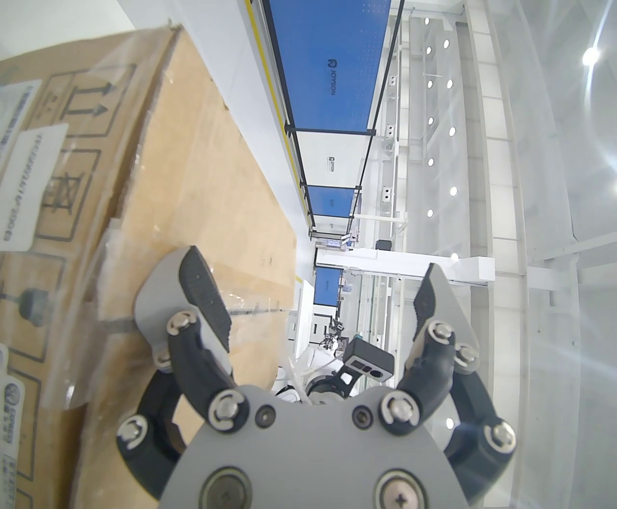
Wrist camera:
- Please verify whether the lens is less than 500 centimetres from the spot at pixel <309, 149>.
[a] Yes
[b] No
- a
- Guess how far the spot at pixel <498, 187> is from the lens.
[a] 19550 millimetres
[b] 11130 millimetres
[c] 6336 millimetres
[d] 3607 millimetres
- c
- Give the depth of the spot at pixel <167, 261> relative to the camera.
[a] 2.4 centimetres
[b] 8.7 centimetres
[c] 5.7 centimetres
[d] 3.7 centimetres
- b
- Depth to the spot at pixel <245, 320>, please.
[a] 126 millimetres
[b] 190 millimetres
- b
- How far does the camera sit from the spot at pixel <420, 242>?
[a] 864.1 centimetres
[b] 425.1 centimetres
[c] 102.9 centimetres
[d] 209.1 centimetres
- a
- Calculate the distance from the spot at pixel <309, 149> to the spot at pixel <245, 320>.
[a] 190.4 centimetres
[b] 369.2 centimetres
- b
